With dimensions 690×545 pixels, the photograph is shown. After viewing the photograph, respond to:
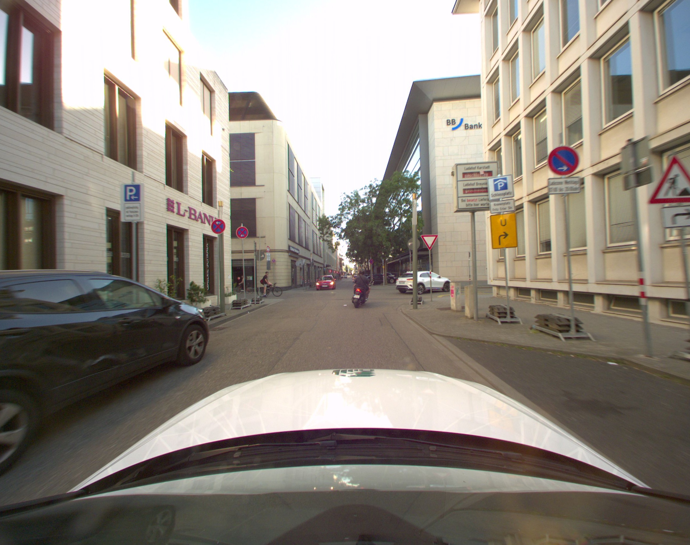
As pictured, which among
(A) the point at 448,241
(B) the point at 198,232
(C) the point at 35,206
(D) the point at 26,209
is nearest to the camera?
(D) the point at 26,209

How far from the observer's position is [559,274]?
27.8 feet

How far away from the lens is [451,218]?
30.1 m

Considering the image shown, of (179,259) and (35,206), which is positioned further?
(179,259)

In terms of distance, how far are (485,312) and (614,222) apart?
4.06 metres

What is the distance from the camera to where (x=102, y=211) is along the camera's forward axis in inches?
291

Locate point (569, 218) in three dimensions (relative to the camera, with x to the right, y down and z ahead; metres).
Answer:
(7.12, -1.67, 8.38)

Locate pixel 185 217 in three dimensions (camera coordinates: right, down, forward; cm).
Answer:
(-703, -227, 1104)

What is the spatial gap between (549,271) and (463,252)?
22.0 meters

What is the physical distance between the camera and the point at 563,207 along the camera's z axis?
8.45m

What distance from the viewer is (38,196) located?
19.8ft

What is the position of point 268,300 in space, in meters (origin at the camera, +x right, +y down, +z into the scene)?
(-5.04, 1.80, 16.10)

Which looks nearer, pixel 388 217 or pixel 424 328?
pixel 424 328

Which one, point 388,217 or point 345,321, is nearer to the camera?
point 345,321

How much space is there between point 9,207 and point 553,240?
14.6m

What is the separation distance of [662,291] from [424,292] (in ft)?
40.2

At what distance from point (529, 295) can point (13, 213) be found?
15.5m

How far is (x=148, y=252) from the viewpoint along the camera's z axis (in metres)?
9.04

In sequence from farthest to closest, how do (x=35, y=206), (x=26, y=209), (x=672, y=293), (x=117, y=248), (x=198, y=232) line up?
(x=198, y=232), (x=117, y=248), (x=35, y=206), (x=26, y=209), (x=672, y=293)

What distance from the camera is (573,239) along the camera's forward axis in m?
8.19

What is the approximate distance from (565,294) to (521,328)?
379 centimetres

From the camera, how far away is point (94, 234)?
7.14 m

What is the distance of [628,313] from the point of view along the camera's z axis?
6376 mm
